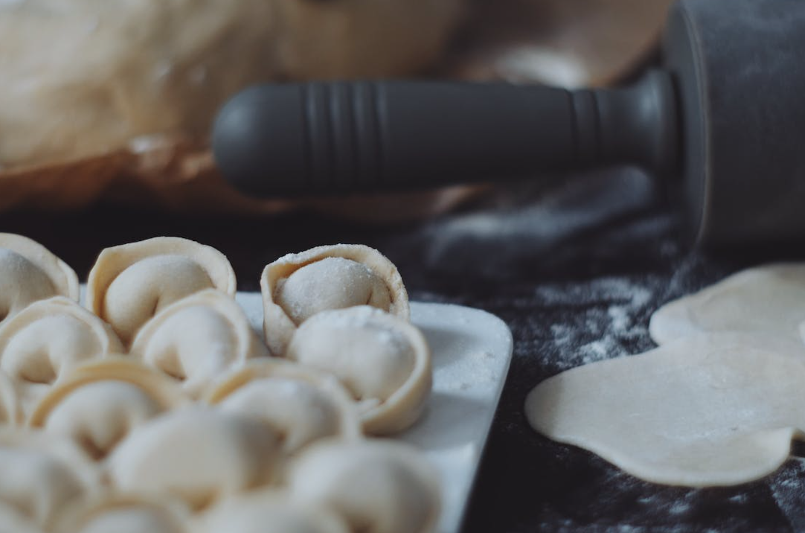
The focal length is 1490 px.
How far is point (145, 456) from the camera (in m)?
0.295
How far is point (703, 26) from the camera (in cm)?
44.0
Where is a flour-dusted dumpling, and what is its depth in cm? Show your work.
Location: (195, 456)
Edges: (109, 463), (279, 448)
Size in pixels = √((279 − 109)² + (463 − 448)²) = 171 px
Actual size ≈ 3.4 cm
Distance from the camera = focal length × actual size / size in pixels = 1490 × 3.4 / 171 = 29.6 cm
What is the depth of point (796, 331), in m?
0.413
